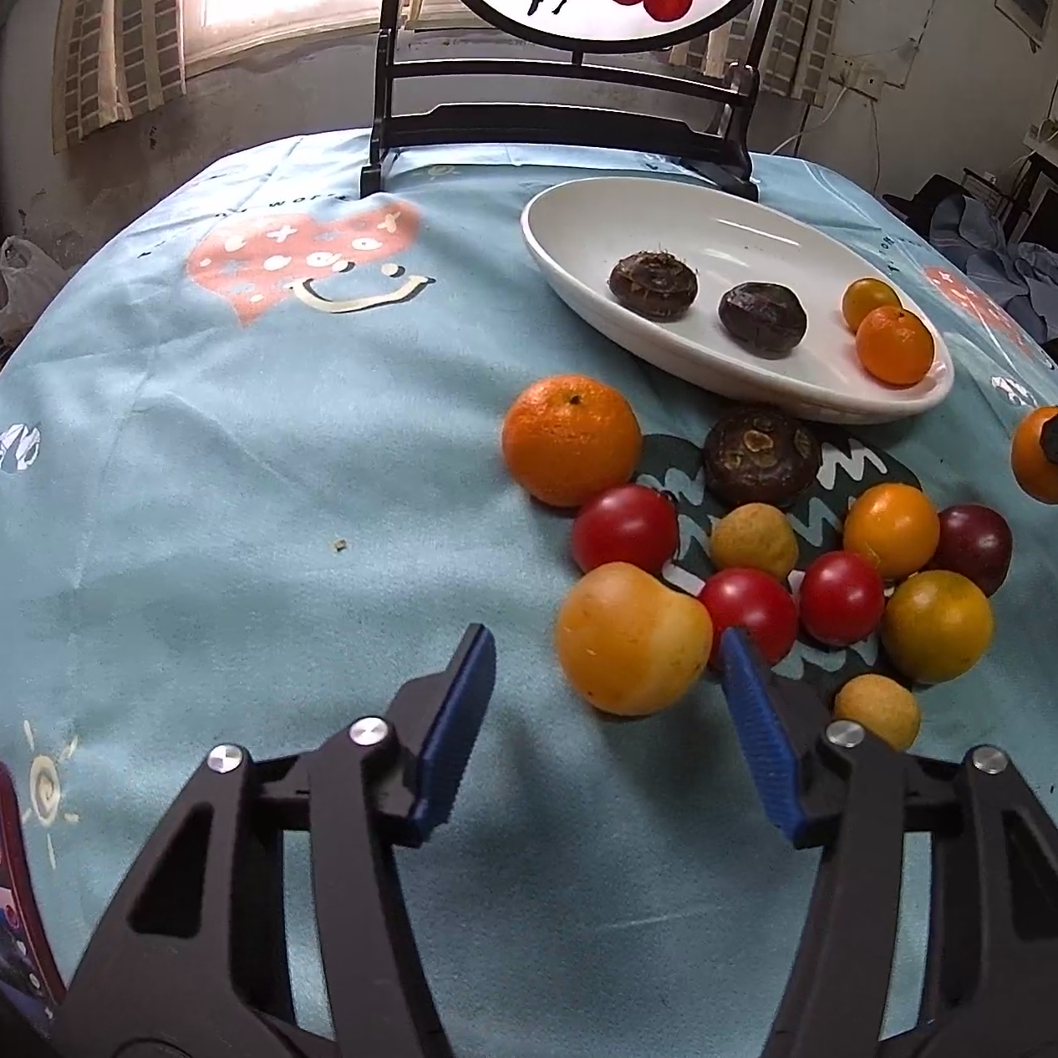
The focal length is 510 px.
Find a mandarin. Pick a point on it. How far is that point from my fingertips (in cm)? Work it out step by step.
Where the fingertips would meet: at (605, 635), depth ≈ 13.1 cm
Mandarin: at (571, 440), depth ≈ 15.1 cm
Forward = object depth - fingertip depth = 15.1 - 13.1 = 2.0 cm
Right of the fingertips ≈ -1.0 cm
Down from the fingertips ≈ -5.3 cm
Distance = √(forward² + right² + down²) = √(2.0² + (-1.0)² + (-5.3)²) = 5.8 cm
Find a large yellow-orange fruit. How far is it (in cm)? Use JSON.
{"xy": [632, 666], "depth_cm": 11.0}
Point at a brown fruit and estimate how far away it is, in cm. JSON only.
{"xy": [761, 457], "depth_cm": 17.4}
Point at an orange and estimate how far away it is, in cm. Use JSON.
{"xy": [1041, 465], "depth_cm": 14.3}
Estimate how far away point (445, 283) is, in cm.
24.3
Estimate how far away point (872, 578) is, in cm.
14.5
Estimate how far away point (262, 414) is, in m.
0.167
